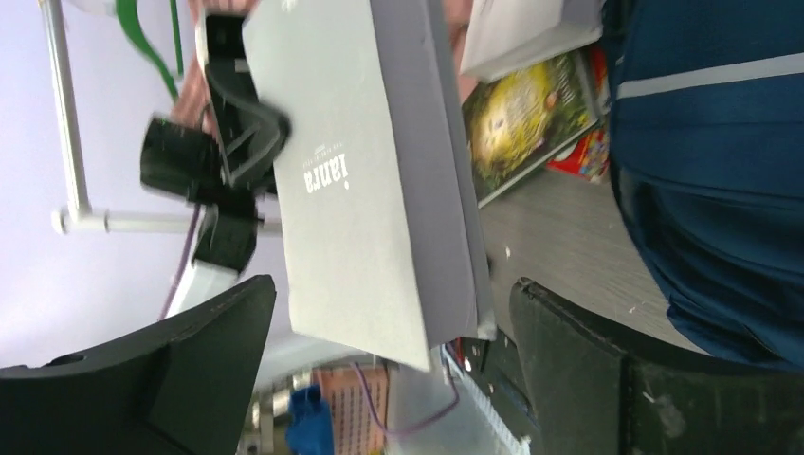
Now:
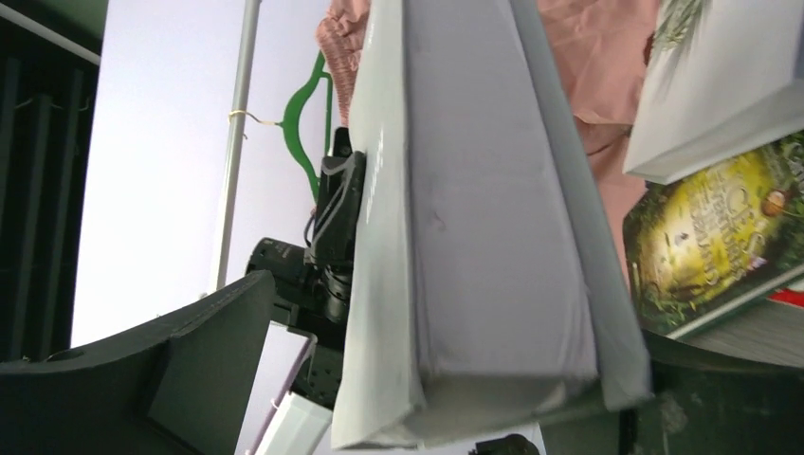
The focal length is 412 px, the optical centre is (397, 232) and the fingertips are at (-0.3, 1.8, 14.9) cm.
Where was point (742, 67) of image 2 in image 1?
[537, 3]
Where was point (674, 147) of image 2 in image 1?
[496, 56]
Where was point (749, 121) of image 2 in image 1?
[540, 43]
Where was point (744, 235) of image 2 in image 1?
[534, 123]
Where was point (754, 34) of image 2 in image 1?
out of view
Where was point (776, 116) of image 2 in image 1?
[555, 40]
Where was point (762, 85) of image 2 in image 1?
[546, 21]
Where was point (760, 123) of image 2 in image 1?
[546, 44]
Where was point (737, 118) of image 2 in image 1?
[533, 40]
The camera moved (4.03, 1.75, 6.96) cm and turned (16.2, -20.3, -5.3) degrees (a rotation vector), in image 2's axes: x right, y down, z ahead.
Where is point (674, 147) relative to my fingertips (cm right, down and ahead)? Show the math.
Match in image 1: (496, 56)
Lens distortion: small
Without the rotation = (496, 56) rotated by (-16.2, 20.3, 5.3) degrees = (670, 183)
Parallax in y = 183 - 147 = 36 px
Pixels from centre = 183 - 232 = -49 px
Depth = (focal length * move down - pixels from centre * move ahead) / parallax = (412 * 1.75 - (-49) * 6.96) / 36 = (721 - (-341.04)) / 36 = 1062.04 / 36 = 29.5 cm
Right of the camera ≈ 20.2 cm
Down from the camera ≈ -6.2 cm
From the fingertips = (right, down, depth) - fingertips = (20.2, -6.2, 29.5) - (-0.3, 1.8, 14.9) = (20.5, -8.0, 14.6) cm
Between the fingers? no
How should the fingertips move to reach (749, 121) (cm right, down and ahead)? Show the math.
Match in image 1: (540, 43)
Lens distortion: small
Without the rotation = (540, 43) rotated by (-16.2, 20.3, 5.3) degrees = (727, 169)
Parallax in y = 169 - 121 = 48 px
Pixels from centre = 169 - 232 = -63 px
Depth = (focal length * move down - pixels from centre * move ahead) / parallax = (412 * 1.75 - (-63) * 6.96) / 48 = (721 - (-438.48)) / 48 = 1159.48 / 48 = 24.2 cm
Right of the camera ≈ 21.0 cm
Down from the camera ≈ -6.6 cm
From the fingertips = (right, down, depth) - fingertips = (21.0, -6.6, 24.2) - (-0.3, 1.8, 14.9) = (21.3, -8.4, 9.3) cm
Between the fingers? no
